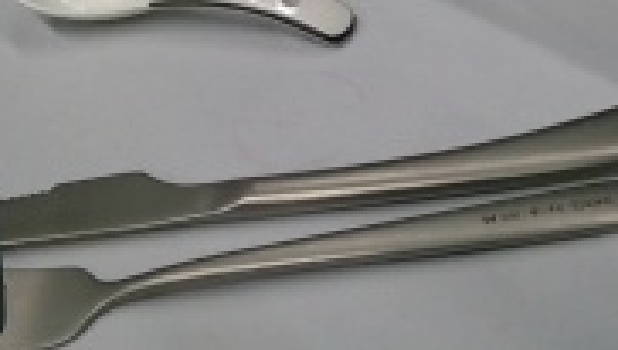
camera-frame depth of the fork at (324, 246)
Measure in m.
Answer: 0.178 m from the camera.
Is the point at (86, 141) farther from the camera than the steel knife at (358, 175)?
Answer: Yes.
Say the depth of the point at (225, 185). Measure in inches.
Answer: The camera is 7.7 in from the point at (225, 185).
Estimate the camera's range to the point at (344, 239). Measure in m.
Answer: 0.178 m or so.
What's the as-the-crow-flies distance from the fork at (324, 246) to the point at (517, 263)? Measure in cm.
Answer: Looks like 4.4 cm.
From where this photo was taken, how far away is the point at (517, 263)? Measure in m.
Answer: 0.169 m or so.
